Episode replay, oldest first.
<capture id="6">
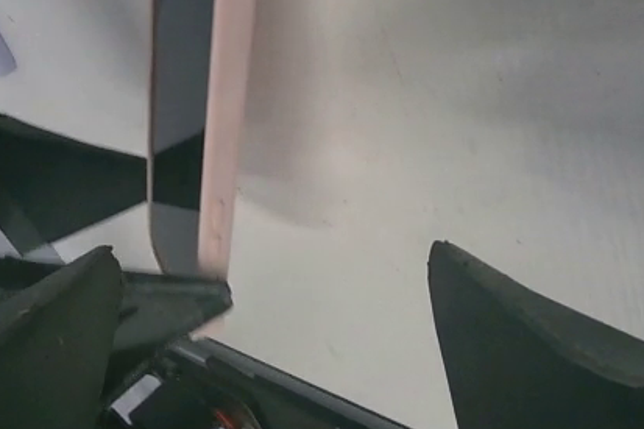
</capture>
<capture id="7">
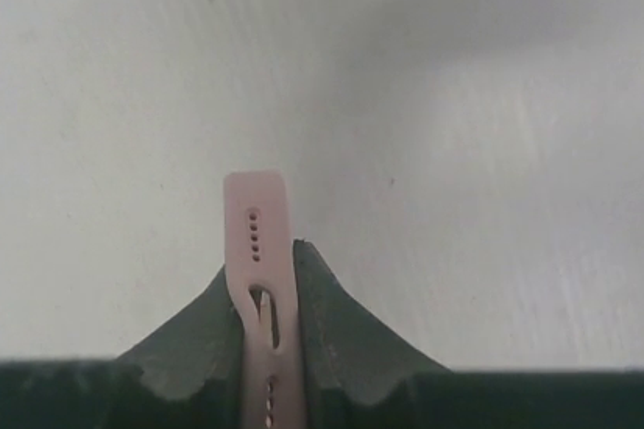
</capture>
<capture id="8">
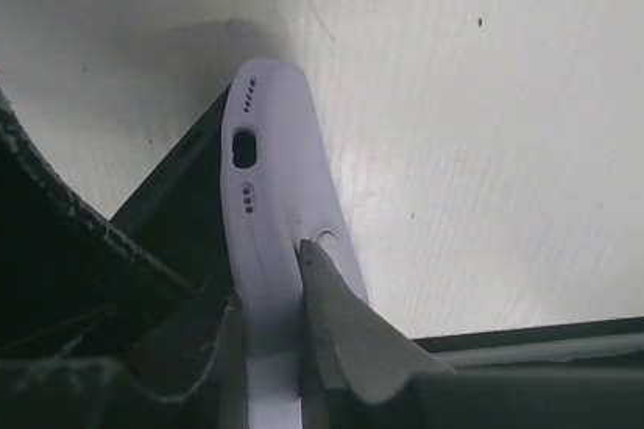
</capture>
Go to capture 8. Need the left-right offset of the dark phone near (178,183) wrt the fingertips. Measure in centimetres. Around 2.2 centimeters to the left.
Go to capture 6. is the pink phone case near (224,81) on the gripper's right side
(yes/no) No.
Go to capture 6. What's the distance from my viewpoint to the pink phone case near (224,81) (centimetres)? 17.9 centimeters.
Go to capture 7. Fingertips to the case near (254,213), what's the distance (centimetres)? Estimated at 3.5 centimeters.
